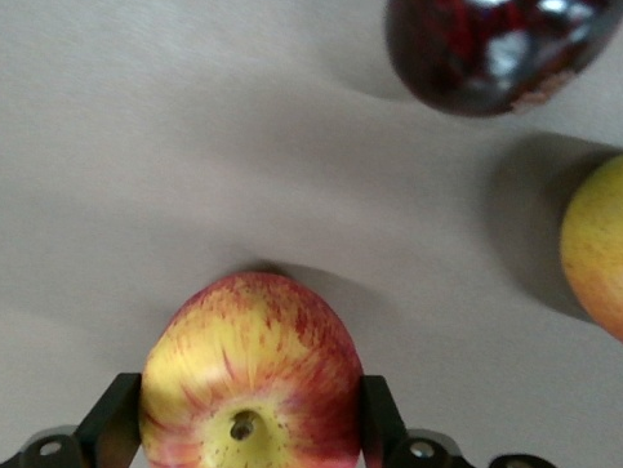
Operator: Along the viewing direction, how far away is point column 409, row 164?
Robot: 7.3 inches
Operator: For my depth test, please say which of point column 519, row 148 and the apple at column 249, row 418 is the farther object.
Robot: point column 519, row 148
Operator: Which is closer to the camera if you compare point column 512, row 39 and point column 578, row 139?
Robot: point column 512, row 39
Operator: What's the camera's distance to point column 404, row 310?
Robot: 8.0 inches
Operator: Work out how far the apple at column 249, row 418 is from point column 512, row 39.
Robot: 4.9 inches
